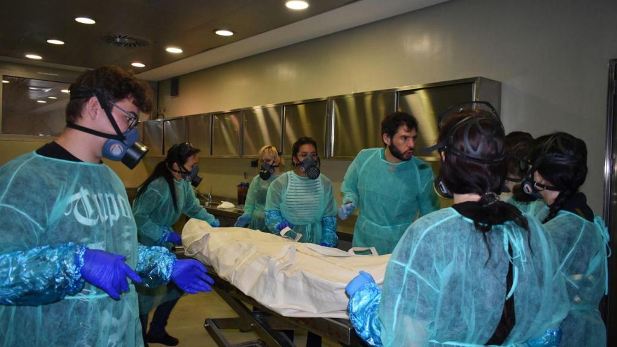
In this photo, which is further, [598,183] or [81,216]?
[598,183]

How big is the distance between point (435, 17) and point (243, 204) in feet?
11.9

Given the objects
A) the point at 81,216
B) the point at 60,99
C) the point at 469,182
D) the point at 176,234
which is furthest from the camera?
the point at 60,99

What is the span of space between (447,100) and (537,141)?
1.94m

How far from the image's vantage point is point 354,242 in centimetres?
358

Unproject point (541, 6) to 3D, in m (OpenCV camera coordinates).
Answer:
(1.83, -1.31, 3.62)

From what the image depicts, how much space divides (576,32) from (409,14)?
5.24 ft

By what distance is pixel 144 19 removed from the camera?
14.1 feet

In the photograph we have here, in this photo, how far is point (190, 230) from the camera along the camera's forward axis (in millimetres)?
3309

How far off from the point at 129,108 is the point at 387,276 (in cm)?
116

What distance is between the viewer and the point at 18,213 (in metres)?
1.46

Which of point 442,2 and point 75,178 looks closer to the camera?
point 75,178

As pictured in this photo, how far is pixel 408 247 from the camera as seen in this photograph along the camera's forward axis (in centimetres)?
131

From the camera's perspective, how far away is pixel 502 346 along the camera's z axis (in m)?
1.37

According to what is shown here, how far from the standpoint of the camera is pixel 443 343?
4.29 feet

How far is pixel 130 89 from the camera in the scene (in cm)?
177

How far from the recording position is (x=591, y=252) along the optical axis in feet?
6.23

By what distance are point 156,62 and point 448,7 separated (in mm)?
3950

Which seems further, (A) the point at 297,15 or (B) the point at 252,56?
(B) the point at 252,56

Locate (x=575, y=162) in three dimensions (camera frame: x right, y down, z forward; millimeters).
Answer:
(1121, -47, 1930)

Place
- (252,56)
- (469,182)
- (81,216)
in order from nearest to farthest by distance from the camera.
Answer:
1. (469,182)
2. (81,216)
3. (252,56)

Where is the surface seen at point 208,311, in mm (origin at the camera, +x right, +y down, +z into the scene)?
(-1097, 1506, 5031)

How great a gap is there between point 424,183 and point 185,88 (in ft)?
19.0
